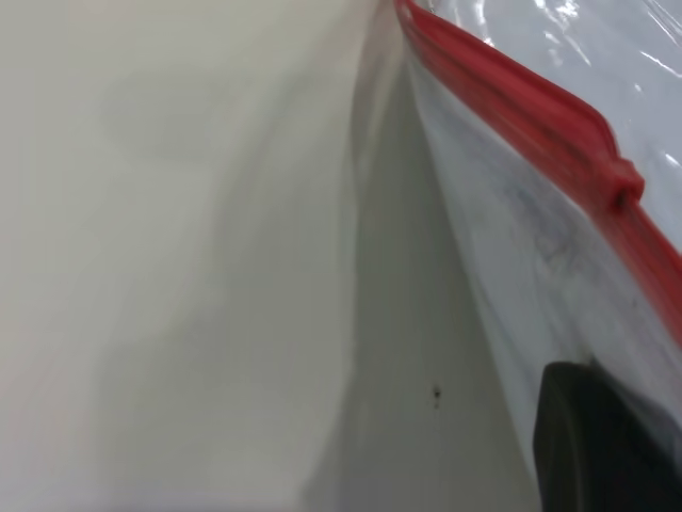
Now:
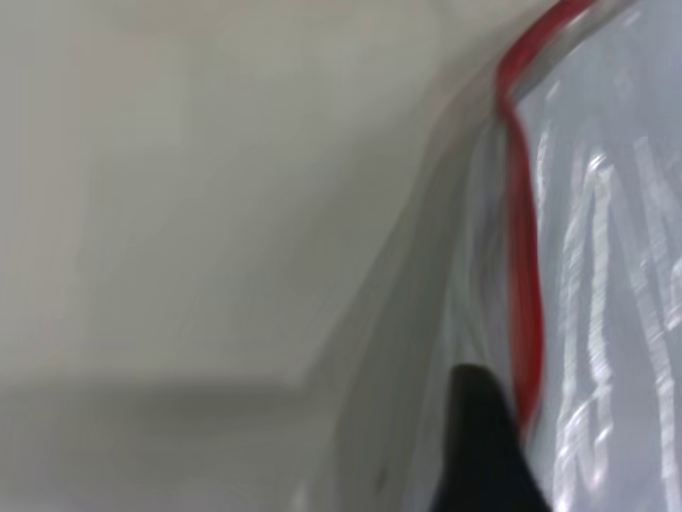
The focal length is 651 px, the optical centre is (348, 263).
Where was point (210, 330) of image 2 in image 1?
[265, 254]
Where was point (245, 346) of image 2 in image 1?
[299, 268]
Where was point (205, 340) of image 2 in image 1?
[260, 263]
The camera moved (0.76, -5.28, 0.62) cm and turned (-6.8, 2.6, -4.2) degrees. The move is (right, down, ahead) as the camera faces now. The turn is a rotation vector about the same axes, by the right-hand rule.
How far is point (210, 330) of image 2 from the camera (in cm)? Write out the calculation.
In image 1: (265, 254)
Lens distortion: small
Corrected for the turn = (265, 254) rotated by (6.8, -2.6, 4.2) degrees = (238, 169)
Parallax in y = 169 − 330 = -161 px
Pixels from centre = 169 − 263 = -94 px
Depth = (focal length × move down − pixels from centre × move ahead) / parallax = (651 × (-5.28) − (-94) × 0.62) / (-161) = (-3437.28 − (-58.28)) / (-161) = -3379 / (-161) = 21.0 cm
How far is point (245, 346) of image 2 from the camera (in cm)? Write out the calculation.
In image 1: (299, 268)
Lens distortion: small
Corrected for the turn = (299, 268) rotated by (6.8, -2.6, 4.2) degrees = (271, 186)
Parallax in y = 186 − 346 = -160 px
Pixels from centre = 186 − 263 = -77 px
Depth = (focal length × move down − pixels from centre × move ahead) / parallax = (651 × (-5.28) − (-77) × 0.62) / (-160) = (-3437.28 − (-47.74)) / (-160) = -3389.54 / (-160) = 21.2 cm
